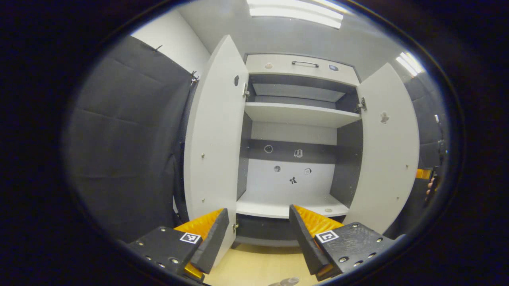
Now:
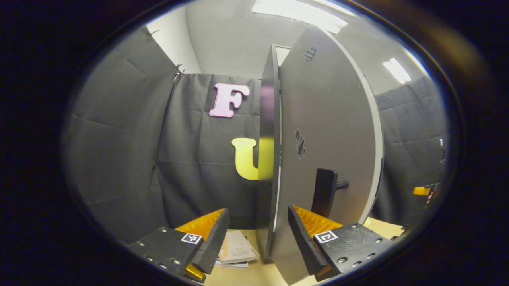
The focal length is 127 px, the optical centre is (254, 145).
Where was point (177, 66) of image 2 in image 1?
[192, 73]
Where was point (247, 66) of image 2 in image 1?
hidden
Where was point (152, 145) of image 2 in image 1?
[171, 138]
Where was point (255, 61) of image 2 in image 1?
hidden
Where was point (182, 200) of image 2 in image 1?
hidden
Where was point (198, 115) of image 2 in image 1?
hidden
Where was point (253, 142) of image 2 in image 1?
hidden
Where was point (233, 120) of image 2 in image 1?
hidden
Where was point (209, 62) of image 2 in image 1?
hidden
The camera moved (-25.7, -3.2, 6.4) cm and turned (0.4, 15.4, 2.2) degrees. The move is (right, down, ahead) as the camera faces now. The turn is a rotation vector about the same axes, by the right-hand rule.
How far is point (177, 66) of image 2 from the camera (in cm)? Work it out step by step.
Same point in image 1: (192, 73)
Lens distortion: too large to triangulate
Estimated depth: about 80.2 cm
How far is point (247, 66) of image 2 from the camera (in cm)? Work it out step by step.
Same point in image 1: hidden, so can't triangulate
Estimated depth: about 214.2 cm
